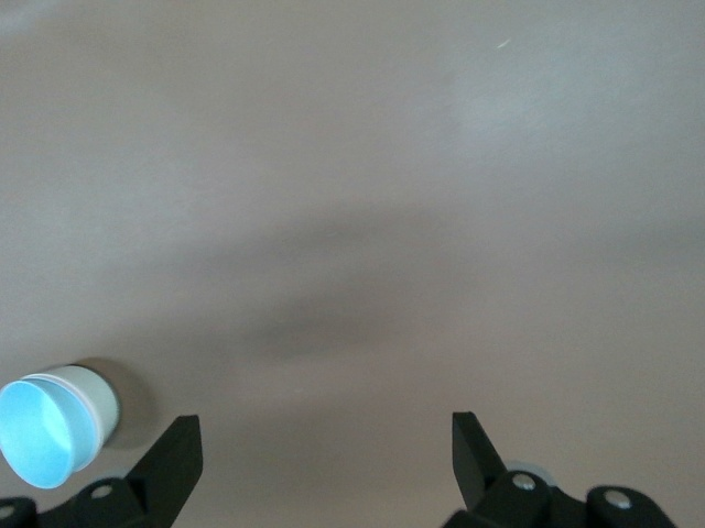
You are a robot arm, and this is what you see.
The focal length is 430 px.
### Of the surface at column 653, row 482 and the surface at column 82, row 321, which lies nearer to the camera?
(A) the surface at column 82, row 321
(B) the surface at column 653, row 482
(B) the surface at column 653, row 482

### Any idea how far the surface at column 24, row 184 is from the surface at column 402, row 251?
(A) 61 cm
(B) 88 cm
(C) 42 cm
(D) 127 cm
(C) 42 cm

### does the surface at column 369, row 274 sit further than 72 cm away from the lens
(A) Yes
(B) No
(B) No

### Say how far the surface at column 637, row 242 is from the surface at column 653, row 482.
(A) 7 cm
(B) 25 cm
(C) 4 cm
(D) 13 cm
(B) 25 cm

